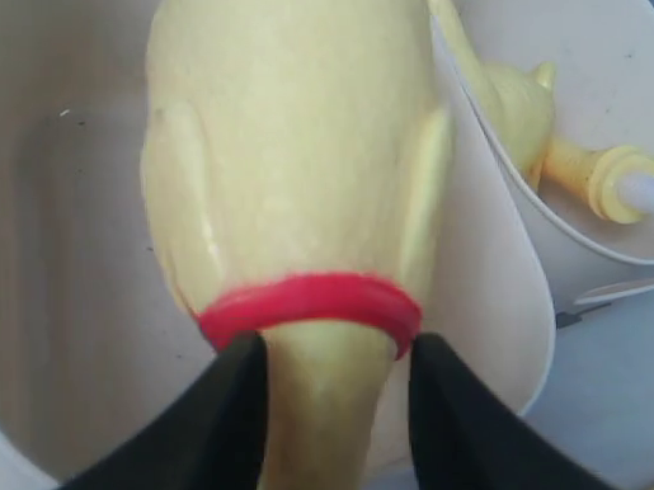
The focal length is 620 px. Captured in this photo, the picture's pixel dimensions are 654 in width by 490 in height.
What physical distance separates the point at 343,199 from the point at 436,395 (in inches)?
1.46

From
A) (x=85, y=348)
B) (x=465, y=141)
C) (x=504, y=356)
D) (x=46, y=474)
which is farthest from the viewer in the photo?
(x=85, y=348)

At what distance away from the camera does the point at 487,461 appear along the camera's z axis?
0.250ft

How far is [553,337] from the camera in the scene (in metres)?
0.204

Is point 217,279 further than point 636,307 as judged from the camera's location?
No

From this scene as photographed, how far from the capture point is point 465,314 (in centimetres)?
23.8

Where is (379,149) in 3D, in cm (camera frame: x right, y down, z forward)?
(1.0, -1.8, 11.5)

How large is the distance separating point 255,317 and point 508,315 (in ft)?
0.442

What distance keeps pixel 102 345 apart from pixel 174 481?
23.4 centimetres

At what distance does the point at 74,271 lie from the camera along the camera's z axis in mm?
301

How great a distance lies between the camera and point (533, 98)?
32.9 cm

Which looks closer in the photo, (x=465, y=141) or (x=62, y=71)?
(x=465, y=141)

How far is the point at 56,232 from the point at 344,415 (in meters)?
0.241

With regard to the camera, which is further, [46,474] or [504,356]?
[504,356]

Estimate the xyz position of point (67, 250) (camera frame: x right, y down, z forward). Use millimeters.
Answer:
(-125, 3, 305)

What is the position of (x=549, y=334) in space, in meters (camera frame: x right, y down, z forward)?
(0.072, 0.029, 0.204)

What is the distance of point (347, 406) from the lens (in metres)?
0.110

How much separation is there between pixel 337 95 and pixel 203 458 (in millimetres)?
66

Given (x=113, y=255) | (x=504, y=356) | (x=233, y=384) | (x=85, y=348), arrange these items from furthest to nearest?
(x=113, y=255) > (x=85, y=348) > (x=504, y=356) > (x=233, y=384)

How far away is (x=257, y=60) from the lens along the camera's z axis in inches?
4.40

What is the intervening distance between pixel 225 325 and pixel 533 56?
39.4 cm

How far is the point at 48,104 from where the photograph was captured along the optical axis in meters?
0.330

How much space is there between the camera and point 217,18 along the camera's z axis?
0.116 meters
